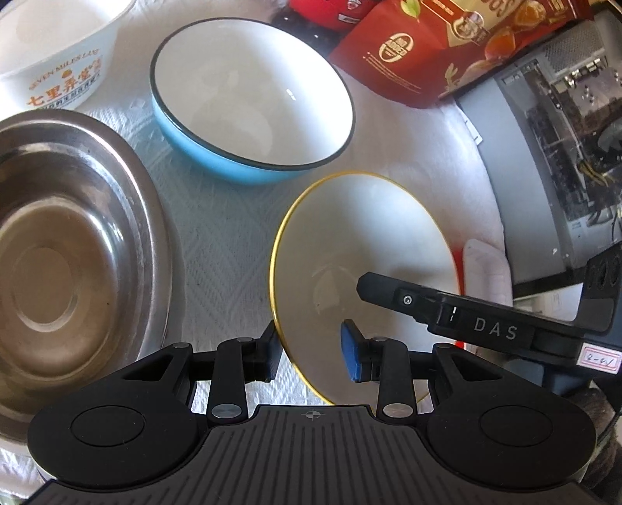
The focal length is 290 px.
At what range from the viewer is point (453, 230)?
1.112 feet

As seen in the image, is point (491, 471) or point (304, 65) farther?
point (304, 65)

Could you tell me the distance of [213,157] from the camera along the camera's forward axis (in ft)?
0.441

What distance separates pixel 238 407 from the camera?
62 millimetres

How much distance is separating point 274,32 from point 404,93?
0.728 feet

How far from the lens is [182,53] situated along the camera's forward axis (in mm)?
141

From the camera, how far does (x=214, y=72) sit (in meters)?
0.184

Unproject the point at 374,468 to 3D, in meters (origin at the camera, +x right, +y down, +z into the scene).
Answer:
(0.012, 0.041, 0.044)

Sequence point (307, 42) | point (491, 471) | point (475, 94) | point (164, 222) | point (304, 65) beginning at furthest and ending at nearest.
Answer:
point (475, 94)
point (307, 42)
point (304, 65)
point (164, 222)
point (491, 471)

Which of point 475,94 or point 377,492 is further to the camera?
point 475,94

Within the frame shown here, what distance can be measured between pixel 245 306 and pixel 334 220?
0.083 meters

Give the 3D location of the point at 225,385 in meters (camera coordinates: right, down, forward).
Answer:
(-0.023, 0.035, 0.070)

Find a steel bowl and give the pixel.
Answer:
[65,248]

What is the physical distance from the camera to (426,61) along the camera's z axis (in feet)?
0.877

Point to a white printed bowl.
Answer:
[58,65]

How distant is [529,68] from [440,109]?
0.202 metres

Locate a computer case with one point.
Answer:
[563,136]

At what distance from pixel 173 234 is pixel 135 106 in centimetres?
11.6

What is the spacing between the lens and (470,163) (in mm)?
374

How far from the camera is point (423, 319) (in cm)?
13.4
